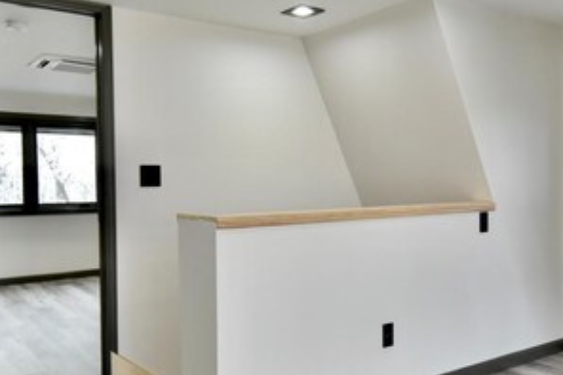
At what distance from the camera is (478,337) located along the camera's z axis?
10.5 ft

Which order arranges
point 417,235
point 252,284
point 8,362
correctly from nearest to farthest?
point 252,284
point 417,235
point 8,362

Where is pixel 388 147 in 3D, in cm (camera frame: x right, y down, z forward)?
(69, -25, 369)

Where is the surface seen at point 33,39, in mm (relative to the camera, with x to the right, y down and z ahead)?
(-1757, -1043, 3939)

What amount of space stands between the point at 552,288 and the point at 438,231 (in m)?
1.18

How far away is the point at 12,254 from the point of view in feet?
20.1

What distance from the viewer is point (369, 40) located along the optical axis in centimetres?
340

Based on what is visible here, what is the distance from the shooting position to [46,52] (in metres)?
4.36

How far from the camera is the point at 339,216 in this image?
2.55m

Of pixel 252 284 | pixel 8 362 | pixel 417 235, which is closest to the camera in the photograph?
pixel 252 284

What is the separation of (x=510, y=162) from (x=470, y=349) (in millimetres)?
1106

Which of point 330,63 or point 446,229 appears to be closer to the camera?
point 446,229

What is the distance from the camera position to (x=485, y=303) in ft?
10.6

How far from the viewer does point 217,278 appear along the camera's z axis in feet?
7.18

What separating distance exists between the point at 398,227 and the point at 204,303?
107cm

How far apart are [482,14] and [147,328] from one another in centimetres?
258

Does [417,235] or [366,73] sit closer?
[417,235]

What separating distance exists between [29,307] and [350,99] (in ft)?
11.2

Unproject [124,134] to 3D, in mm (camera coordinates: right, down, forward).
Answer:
(-864, -289, 3063)

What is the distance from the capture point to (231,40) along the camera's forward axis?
3521mm

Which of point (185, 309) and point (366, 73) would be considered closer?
point (185, 309)

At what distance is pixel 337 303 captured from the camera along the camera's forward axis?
2557 millimetres

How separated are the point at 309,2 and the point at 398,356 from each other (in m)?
1.91
